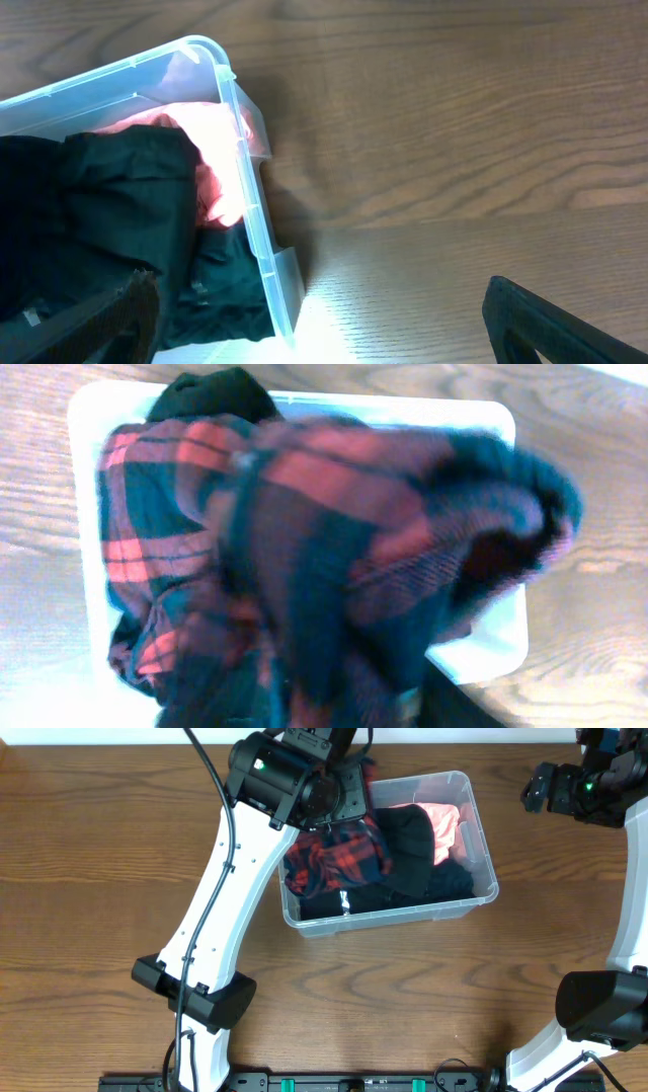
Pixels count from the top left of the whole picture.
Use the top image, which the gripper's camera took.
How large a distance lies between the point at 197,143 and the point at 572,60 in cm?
38.2

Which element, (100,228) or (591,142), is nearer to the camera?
(100,228)

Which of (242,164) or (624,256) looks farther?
(624,256)

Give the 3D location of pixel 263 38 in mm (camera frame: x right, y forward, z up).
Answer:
(-67, 380, 166)

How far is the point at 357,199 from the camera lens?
361mm

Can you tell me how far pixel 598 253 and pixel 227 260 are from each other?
0.364 m

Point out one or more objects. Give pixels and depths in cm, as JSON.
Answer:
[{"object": "container wall", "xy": [241, 142], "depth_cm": 24.3}, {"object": "pink garment", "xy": [218, 151], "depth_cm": 30.1}]

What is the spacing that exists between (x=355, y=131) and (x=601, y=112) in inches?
9.73

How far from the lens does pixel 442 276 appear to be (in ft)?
1.137

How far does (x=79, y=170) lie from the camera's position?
0.925 feet

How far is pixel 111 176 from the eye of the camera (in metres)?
0.282

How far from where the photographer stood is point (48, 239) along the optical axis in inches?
11.03

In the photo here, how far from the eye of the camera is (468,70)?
0.346 meters

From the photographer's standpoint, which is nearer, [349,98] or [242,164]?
[242,164]

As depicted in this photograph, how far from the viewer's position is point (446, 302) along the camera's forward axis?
0.345 meters

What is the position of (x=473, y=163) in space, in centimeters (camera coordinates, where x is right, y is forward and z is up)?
(16.0, 34.4, 1.8)

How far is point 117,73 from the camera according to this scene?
10.01 inches

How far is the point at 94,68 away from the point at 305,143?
0.292m
